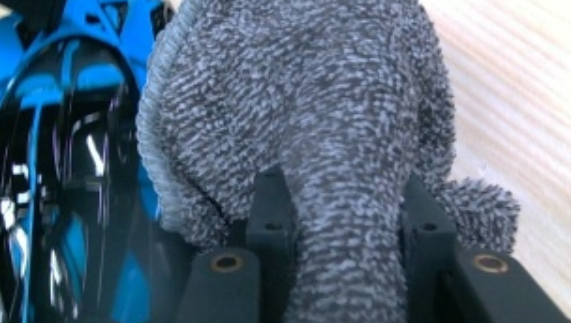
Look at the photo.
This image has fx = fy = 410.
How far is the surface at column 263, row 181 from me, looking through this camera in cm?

8.4 centimetres

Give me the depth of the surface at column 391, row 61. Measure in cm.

8.2 centimetres

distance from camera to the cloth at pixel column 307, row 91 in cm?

8.2 centimetres

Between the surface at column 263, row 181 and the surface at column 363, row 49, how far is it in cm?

3.3 centimetres

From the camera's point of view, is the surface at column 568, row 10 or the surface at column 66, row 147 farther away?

the surface at column 568, row 10

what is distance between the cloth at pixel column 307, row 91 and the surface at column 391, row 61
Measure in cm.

1.8 centimetres

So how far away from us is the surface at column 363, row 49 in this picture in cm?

8.2 centimetres

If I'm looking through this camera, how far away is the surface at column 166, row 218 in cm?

9.4 centimetres

